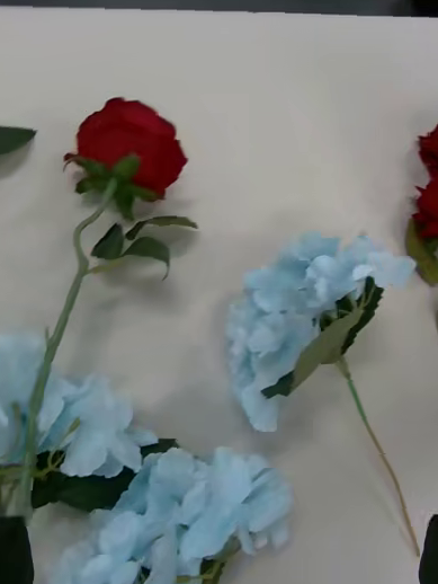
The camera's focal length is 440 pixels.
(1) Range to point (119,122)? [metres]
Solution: 0.34 m.
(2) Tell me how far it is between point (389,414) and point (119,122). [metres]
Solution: 0.35 m.
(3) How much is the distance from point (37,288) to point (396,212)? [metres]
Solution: 0.39 m.
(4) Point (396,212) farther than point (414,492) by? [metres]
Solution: 0.11 m.
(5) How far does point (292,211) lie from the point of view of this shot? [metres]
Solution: 0.45 m.
